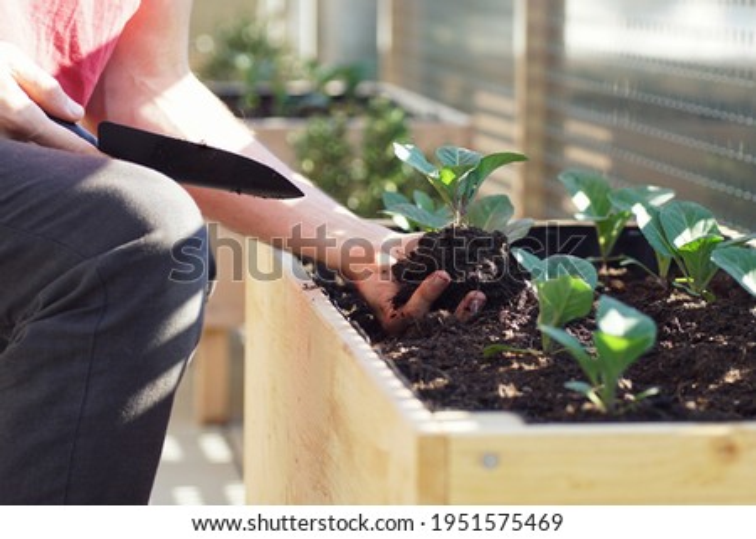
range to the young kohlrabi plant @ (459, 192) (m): 2.27
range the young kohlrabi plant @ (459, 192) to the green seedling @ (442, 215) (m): 0.07
